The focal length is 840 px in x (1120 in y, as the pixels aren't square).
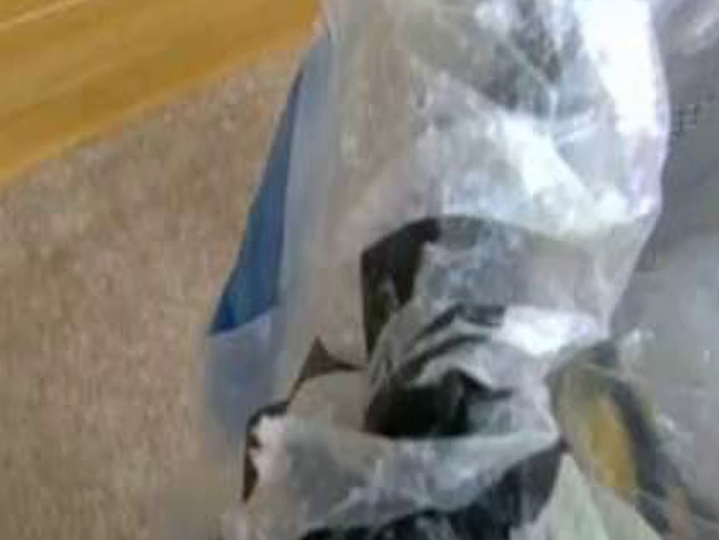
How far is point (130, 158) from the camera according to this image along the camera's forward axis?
52.4 centimetres

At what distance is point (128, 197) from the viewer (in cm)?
51.0

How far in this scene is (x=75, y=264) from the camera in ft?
1.559

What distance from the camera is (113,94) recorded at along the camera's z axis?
507 mm

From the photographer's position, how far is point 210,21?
1.759 ft

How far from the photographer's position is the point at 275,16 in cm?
57.8

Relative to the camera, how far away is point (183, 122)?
0.551m

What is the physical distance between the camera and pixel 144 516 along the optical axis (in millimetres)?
422

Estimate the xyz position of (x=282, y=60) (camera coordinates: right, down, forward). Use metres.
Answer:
(-0.057, -0.111, 0.607)

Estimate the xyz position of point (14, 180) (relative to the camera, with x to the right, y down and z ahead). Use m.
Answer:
(-0.205, -0.040, 0.483)

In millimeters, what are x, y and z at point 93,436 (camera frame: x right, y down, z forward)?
(-143, 67, 430)

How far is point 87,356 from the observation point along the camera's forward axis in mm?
451
